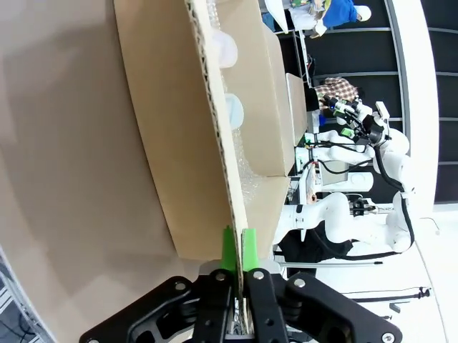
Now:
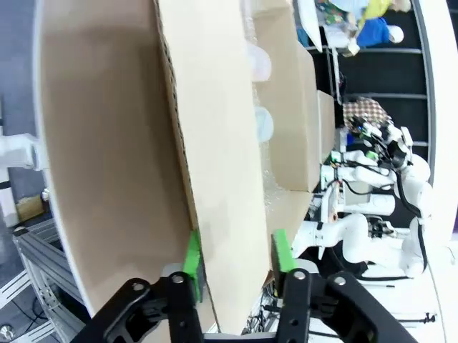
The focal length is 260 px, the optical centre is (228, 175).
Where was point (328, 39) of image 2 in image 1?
[294, 22]
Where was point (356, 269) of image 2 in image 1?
[340, 249]
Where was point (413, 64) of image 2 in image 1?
[382, 42]
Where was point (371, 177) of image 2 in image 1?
[346, 155]
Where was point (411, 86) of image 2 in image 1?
[382, 63]
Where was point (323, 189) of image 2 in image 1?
[299, 171]
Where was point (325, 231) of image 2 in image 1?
[306, 213]
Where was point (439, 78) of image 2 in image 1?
[409, 54]
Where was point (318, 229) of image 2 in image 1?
[298, 211]
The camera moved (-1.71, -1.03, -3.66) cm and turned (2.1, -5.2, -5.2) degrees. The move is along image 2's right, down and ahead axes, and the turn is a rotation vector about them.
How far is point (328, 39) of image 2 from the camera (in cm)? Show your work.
In image 1: (294, 22)
Lens distortion: too large to triangulate
Depth ≈ 261.2 cm
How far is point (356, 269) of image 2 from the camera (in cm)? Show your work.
In image 1: (340, 249)
Lens distortion: too large to triangulate
Depth ≈ 103.1 cm
